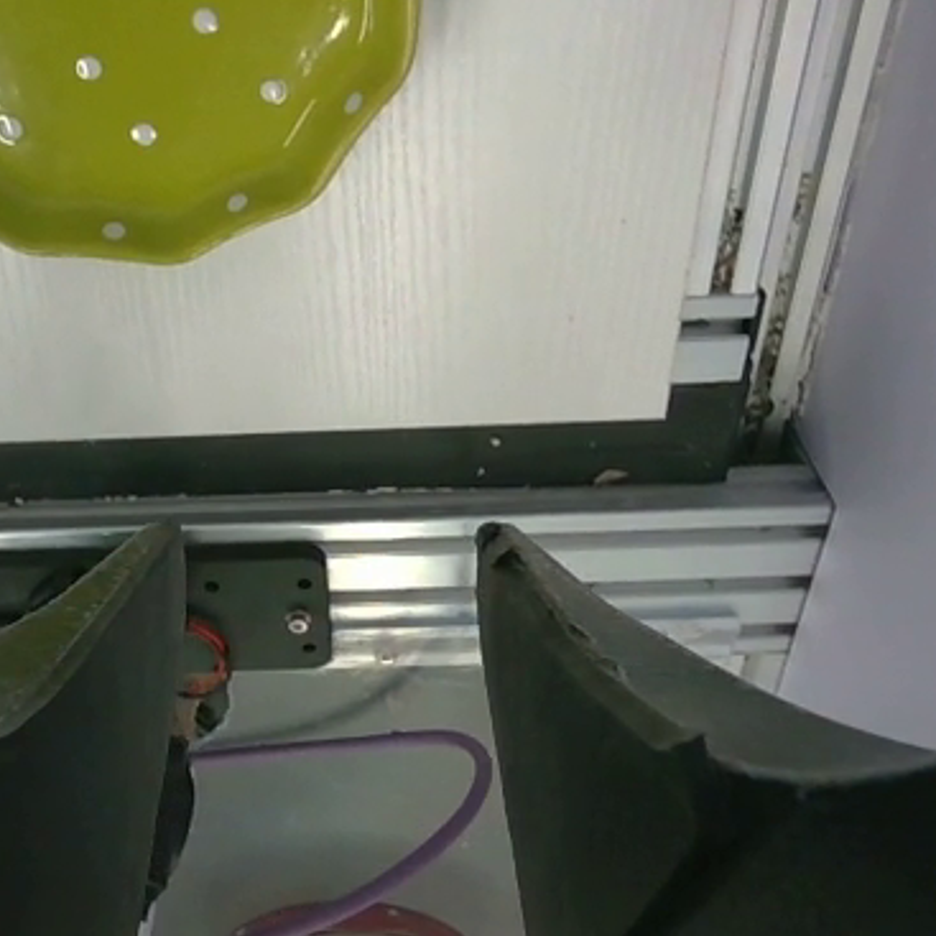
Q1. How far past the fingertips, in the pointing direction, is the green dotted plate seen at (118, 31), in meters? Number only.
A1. 0.200

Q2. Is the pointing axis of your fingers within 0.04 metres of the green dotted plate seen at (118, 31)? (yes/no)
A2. No

